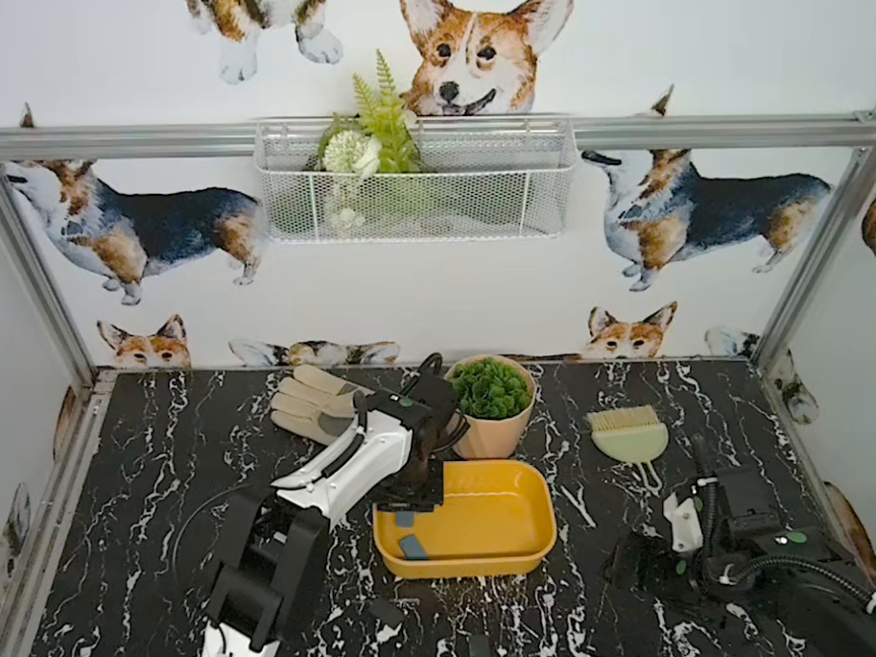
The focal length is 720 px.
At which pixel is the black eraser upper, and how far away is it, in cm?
(382, 607), 96.0 cm
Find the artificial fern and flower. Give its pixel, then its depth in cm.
(370, 148), 83.3 cm
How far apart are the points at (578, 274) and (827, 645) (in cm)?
71.8
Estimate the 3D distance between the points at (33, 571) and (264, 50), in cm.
77.1
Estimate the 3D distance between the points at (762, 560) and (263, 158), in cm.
75.1
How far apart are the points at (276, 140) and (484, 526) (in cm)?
59.5
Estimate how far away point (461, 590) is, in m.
0.974
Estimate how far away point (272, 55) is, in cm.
88.3
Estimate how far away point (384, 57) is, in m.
0.799
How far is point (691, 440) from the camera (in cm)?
113.4
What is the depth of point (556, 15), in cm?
85.7
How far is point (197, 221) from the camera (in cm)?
105.6
